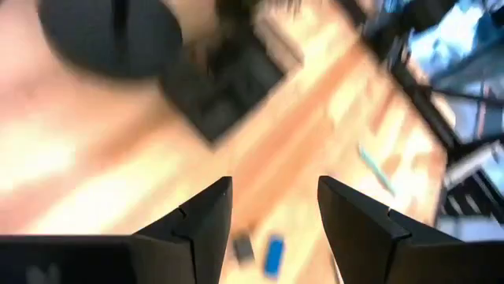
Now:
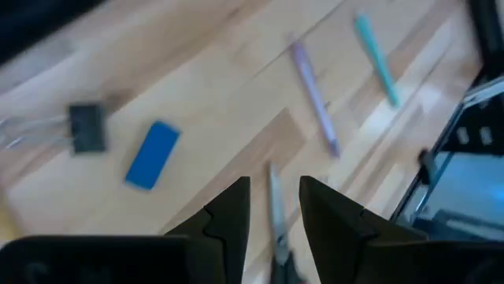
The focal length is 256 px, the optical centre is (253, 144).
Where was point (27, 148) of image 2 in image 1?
hidden
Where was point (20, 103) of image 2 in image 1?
hidden
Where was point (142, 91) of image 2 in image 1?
[263, 219]
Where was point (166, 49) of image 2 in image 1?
[270, 194]
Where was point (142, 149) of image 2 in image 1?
[268, 253]
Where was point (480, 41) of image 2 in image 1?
[440, 138]
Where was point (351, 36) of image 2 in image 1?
[358, 160]
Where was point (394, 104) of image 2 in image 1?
[395, 196]
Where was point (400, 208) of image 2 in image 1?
hidden
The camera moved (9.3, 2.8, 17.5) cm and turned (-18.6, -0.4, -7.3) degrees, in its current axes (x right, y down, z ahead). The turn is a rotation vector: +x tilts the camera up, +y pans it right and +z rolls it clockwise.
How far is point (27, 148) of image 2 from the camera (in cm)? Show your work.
In image 1: hidden, so can't triangulate
Depth by eye ≈ 15.7 cm
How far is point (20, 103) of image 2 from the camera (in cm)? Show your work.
In image 1: hidden, so can't triangulate
Depth by eye ≈ 15.4 cm
